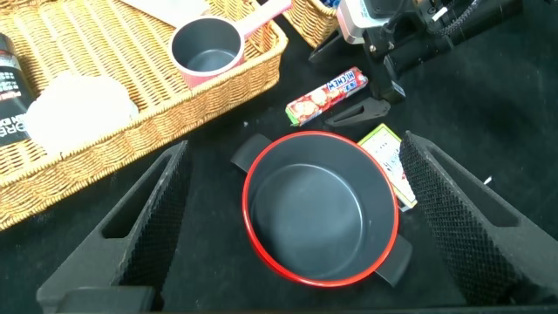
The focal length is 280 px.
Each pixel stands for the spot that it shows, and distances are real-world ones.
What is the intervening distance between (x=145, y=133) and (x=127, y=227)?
0.793 feet

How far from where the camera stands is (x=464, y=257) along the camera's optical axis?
0.289 ft

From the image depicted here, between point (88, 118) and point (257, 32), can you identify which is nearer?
point (88, 118)

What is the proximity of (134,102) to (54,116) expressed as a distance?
0.284 ft

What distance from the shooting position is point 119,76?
0.37 metres

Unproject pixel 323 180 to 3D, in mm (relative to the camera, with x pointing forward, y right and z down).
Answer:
(334, 59, 30)

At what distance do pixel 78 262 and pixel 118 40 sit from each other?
410 mm

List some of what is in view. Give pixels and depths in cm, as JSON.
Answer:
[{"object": "red pot", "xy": [318, 209], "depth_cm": 32.1}]

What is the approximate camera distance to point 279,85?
15.45 inches

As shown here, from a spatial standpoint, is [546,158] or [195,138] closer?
[195,138]

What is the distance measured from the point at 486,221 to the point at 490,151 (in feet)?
1.27

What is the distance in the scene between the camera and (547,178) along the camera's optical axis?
14.72 inches

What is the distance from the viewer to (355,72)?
0.39 meters

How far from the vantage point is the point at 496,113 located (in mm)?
414

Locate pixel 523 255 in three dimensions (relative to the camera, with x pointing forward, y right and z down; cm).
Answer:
(7.2, 6.4, 2.6)

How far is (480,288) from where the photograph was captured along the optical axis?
82 mm

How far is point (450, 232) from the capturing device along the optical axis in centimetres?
9.5

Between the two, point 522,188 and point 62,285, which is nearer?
point 62,285
